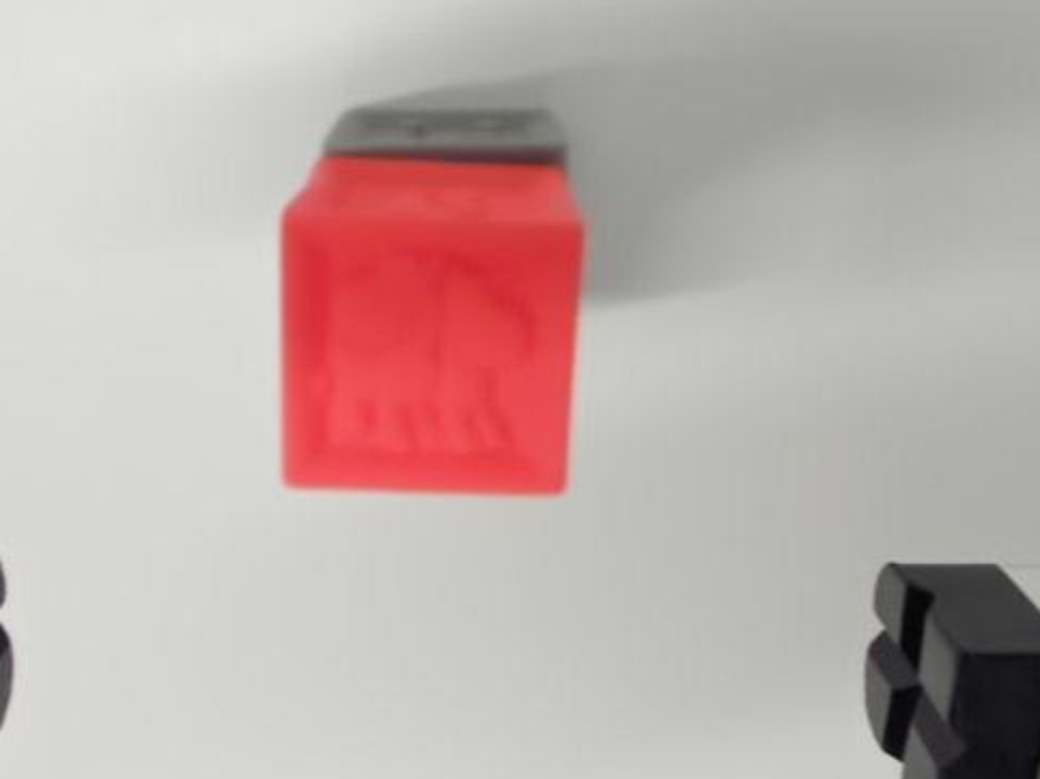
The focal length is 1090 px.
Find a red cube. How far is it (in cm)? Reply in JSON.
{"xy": [431, 274], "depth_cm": 19.4}
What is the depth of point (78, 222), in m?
0.299
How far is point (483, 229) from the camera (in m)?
0.192
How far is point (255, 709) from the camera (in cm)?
34.4
